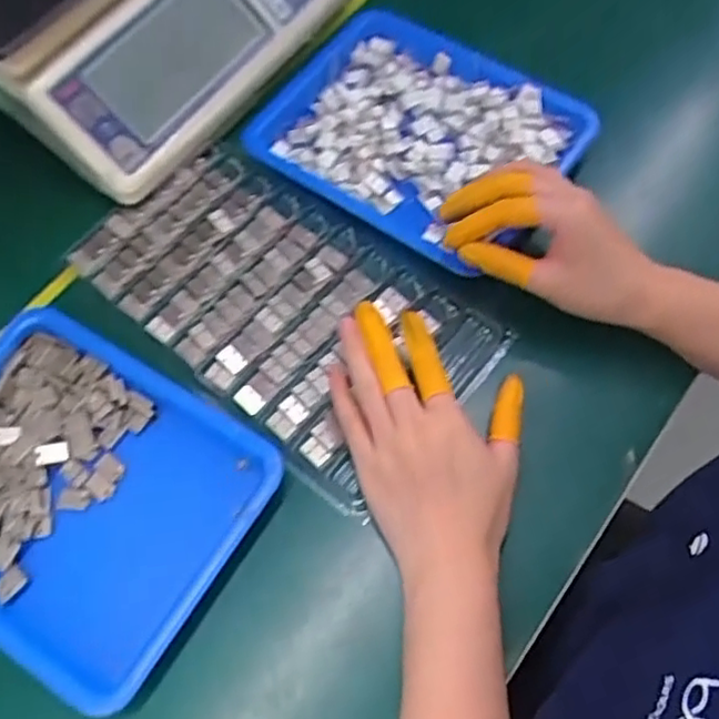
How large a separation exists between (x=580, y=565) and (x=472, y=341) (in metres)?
0.15

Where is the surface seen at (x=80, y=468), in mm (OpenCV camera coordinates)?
(-176, 69, 463)

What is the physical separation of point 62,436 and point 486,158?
13.78 inches

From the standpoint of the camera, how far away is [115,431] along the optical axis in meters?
0.47

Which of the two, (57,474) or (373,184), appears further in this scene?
(373,184)

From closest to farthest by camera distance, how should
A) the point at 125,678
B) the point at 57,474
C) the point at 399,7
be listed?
the point at 125,678 → the point at 57,474 → the point at 399,7

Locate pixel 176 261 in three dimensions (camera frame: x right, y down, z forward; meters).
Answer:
(-0.129, -0.070, 0.521)

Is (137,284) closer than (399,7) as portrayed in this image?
Yes

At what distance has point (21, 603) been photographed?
0.43 metres

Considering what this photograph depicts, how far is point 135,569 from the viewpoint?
43.9 cm

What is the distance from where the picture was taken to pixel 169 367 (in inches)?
18.87

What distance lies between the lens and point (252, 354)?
49.2 cm

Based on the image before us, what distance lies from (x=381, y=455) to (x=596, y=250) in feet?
0.58

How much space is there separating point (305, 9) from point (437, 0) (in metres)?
0.23

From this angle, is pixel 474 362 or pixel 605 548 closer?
pixel 605 548

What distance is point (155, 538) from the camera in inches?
17.63

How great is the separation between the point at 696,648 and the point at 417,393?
21.3cm

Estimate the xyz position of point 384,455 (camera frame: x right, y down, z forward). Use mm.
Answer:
(14, 55, 421)

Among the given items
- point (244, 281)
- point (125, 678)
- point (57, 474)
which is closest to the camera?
point (125, 678)

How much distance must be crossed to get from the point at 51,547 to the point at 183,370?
0.13 meters

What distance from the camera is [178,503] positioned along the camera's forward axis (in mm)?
457

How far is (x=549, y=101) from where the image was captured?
54.0cm

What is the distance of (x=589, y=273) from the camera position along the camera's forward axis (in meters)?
0.44
